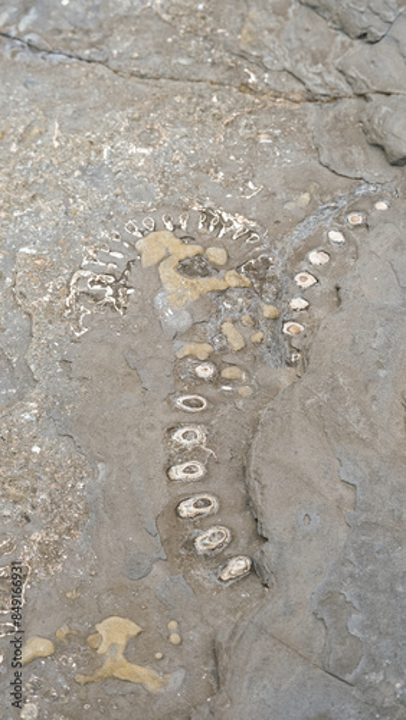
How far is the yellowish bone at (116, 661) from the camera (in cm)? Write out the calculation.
Opposite edges: (75, 678), (168, 678)
True span ≈ 20.8 cm
Apparent span = 168 − 75 = 93 px
Focal length ≈ 850 px
Distance = focal length × true span / apparent span = 850 × 20.8 / 93 = 190.1 cm
